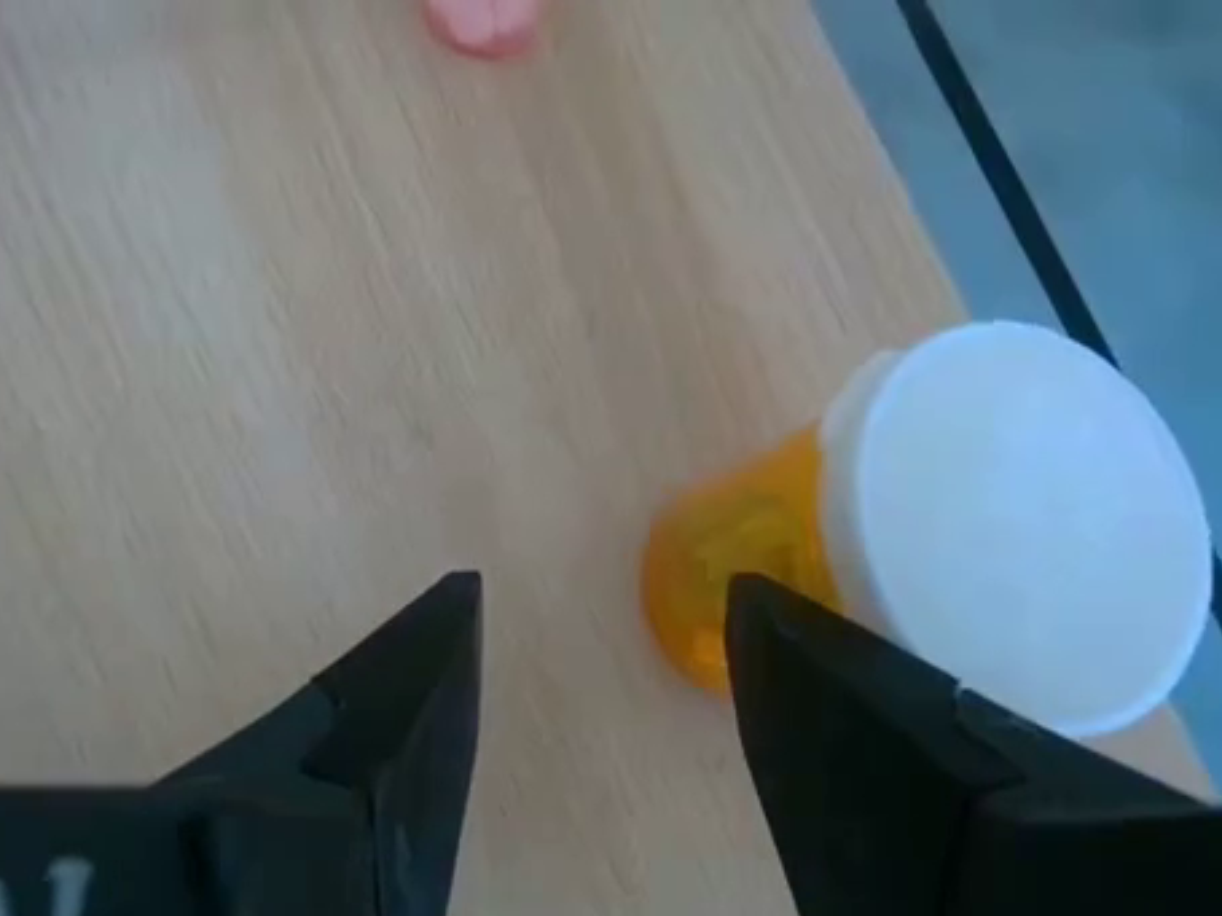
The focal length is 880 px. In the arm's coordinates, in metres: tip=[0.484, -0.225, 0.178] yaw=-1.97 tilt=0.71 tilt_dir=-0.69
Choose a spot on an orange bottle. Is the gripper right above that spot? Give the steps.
Orange bottle: at (925, 549)
Going straight down, the gripper lands at: (534, 657)
Gap right in the picture: about 0.021 m
Gap up in the picture: about 0.002 m
Picture right, in the arm's axes = (cos(yaw), sin(yaw)) = (cos(-1.97), sin(-1.97)) = (-0.389, -0.921)
Picture up, in the arm's axes = (-sin(yaw), cos(yaw)) = (0.921, -0.389)
Move = gap right * picture right + gap up * picture up = 0.021 * (-0.389, -0.921) + 0.002 * (0.921, -0.389) = (-0.006, -0.020) m
New position = tip + move = (0.484, -0.225) + (-0.006, -0.020) = (0.478, -0.245) m
Distance to move = sqrt((-0.006)^2 + (-0.020)^2) = 0.021 m
Lined up (within 0.02 m)? 0.021 >= 0.02, so no
